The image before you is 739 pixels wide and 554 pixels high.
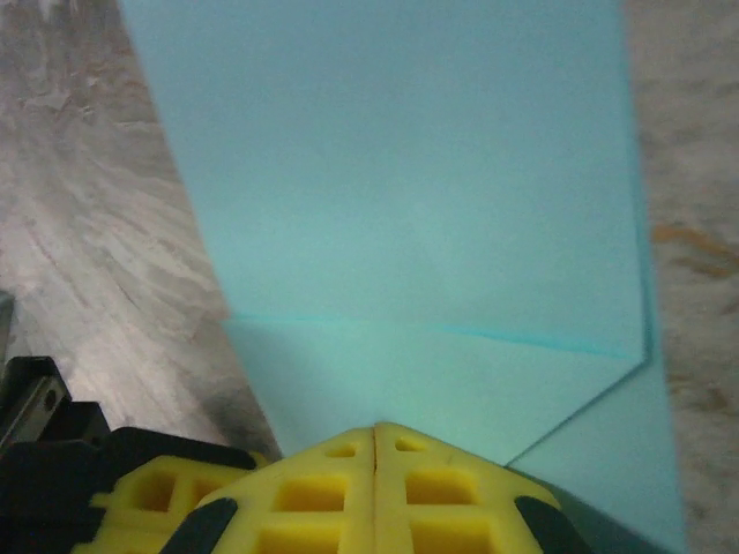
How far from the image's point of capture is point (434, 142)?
0.206 ft

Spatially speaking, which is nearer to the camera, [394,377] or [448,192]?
[448,192]

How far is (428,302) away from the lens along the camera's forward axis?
7.3cm

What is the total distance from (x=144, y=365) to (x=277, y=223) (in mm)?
154

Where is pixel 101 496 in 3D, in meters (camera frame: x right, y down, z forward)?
(-0.063, 0.051, 0.104)

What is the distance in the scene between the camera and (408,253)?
7.3 cm

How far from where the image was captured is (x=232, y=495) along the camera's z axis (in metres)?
0.07

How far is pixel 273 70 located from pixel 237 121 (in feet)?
0.06

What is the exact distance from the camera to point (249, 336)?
0.404 ft

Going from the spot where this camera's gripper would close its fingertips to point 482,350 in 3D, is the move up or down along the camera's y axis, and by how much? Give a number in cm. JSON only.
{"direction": "up", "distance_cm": 2.5}

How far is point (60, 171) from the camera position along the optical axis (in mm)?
208

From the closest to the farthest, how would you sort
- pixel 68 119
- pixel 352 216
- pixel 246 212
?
pixel 352 216
pixel 246 212
pixel 68 119

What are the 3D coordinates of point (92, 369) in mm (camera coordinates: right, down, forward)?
(-195, 65, 313)

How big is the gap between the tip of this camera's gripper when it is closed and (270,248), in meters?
0.05

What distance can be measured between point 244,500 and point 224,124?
0.249 ft

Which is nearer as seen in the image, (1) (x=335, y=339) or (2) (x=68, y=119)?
(1) (x=335, y=339)

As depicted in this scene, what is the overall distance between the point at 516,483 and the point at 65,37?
187 mm

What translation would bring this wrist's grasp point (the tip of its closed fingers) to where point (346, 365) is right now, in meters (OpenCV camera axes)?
(-0.006, -0.017, 0.001)

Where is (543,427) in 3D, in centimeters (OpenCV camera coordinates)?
(2.5, 2.1, 6.4)

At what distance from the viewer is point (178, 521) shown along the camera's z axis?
0.347 feet

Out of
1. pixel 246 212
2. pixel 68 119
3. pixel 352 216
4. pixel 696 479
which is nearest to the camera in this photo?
pixel 696 479

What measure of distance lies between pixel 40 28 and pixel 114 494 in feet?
0.54

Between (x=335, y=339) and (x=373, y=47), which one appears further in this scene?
(x=335, y=339)

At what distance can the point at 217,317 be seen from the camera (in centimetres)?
13.4

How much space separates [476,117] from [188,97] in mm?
78

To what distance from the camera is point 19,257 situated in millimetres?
406

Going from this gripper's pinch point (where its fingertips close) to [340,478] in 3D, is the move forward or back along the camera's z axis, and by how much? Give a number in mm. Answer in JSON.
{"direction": "back", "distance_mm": 23}
